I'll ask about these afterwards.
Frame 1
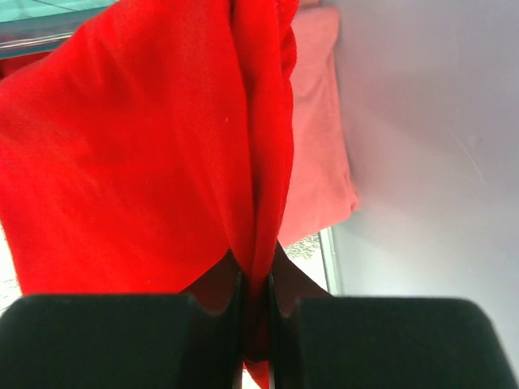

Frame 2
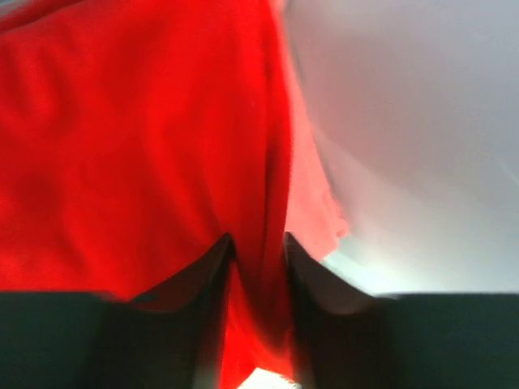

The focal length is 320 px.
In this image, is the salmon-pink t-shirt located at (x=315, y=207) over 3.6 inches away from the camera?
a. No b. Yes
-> b
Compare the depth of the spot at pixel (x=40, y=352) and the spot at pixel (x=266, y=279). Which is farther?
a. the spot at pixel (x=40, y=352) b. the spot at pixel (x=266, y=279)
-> b
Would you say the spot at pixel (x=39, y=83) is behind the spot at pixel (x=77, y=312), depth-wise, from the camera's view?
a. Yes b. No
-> a
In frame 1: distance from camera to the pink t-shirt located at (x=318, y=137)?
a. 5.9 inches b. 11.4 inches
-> b
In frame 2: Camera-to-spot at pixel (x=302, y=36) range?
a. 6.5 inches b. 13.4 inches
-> a
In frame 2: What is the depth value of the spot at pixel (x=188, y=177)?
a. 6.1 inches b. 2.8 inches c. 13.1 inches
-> a
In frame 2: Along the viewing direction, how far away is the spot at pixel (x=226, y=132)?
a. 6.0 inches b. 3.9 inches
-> a
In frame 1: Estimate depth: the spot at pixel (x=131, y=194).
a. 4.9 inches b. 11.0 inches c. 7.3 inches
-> c
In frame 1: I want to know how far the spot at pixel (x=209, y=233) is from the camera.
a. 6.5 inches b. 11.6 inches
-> a
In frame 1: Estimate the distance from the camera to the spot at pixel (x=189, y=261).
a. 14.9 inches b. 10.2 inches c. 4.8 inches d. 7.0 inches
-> d
